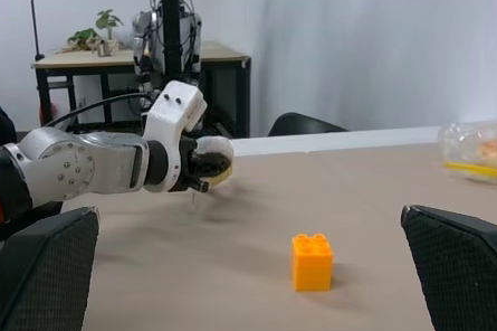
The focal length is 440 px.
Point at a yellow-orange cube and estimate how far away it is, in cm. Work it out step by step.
Location: (312, 254)
Edge pixels: (312, 236), (312, 290)
Span in the image = 290 - 236 = 54 px
Actual span ≈ 4.6 cm
Depth = focal length · actual span / span in the image = 440 · 4.6 / 54 = 37.5 cm
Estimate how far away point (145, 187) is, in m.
0.476
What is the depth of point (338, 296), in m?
0.371
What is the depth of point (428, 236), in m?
0.090
